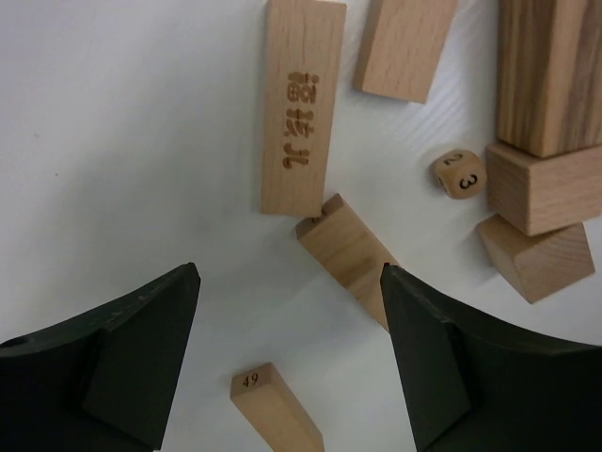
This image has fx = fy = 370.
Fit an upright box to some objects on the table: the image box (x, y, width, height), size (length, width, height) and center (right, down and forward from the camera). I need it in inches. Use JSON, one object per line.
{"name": "wooden dice", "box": [433, 150, 53, 50], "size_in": [0.7, 0.6, 0.6], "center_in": [2.5, -0.9, 5.9]}

